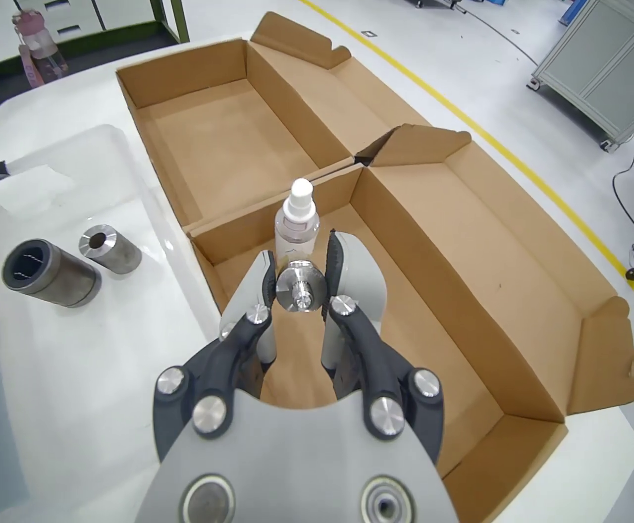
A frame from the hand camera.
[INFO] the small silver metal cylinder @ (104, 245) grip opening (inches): 1.5
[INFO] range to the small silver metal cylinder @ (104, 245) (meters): 0.233
